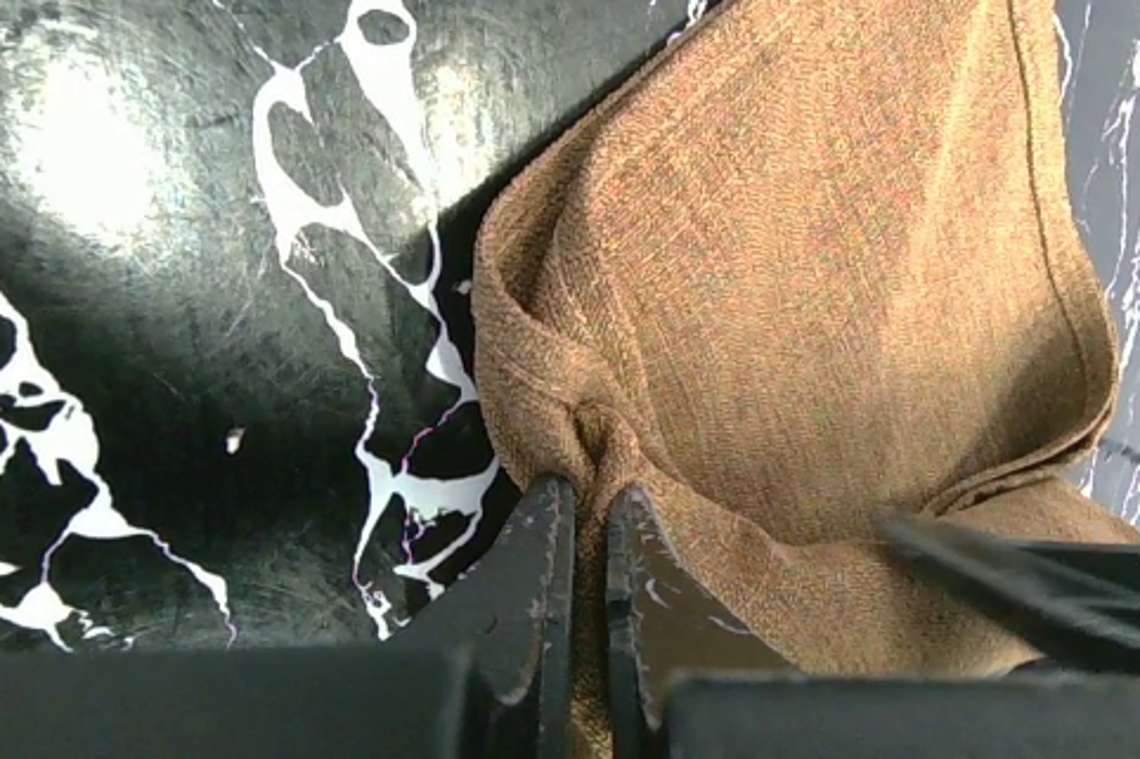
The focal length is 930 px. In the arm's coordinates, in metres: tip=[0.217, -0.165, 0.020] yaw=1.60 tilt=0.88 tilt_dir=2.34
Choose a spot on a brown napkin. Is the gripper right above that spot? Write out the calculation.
Brown napkin: pixel (788, 296)
Spot straight below the gripper: (599, 501)
Offset right in the image ~ 0.061 m
Offset up in the image ~ 0.023 m
Image right, in the arm's axes = (cos(yaw), sin(yaw)) = (cos(1.60), sin(1.60)) = (-0.029, 1.000)
Image up, in the arm's axes = (-sin(yaw), cos(yaw)) = (-1.000, -0.029)
Move = offset right * image right + offset up * image up = 0.061 * (-0.029, 1.000) + 0.023 * (-1.000, -0.029) = (-0.025, 0.060) m
Goal = tip + move = (0.217, -0.165) + (-0.025, 0.060) = (0.192, -0.105) m
Length of the move = sqrt((-0.025)**2 + 0.060**2) = 0.065 m
Lined up (within 0.02 m)? 0.065 >= 0.02, so no
